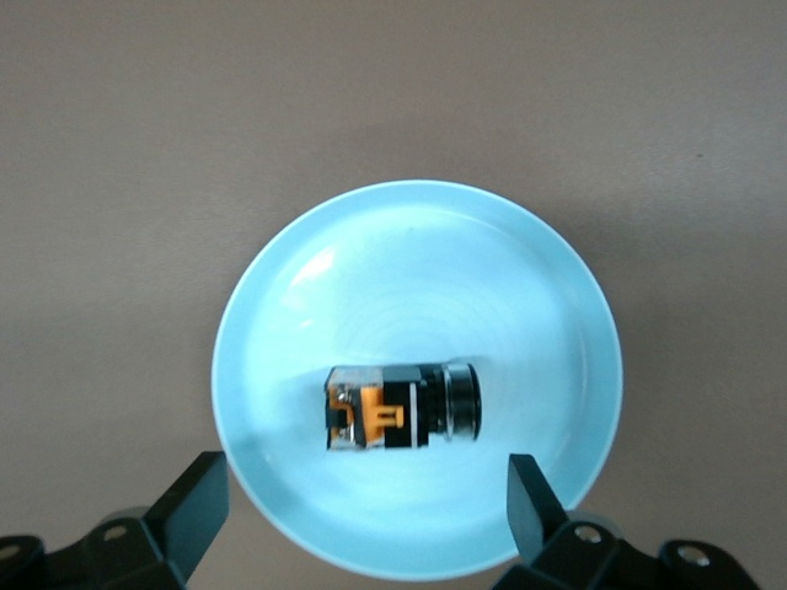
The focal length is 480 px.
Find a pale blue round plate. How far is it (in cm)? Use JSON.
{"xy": [369, 245], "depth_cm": 21.9}
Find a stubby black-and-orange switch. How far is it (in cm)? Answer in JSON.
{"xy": [400, 409], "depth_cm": 19.7}
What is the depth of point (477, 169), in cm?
22.5
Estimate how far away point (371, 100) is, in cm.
22.1
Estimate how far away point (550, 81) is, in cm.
22.1
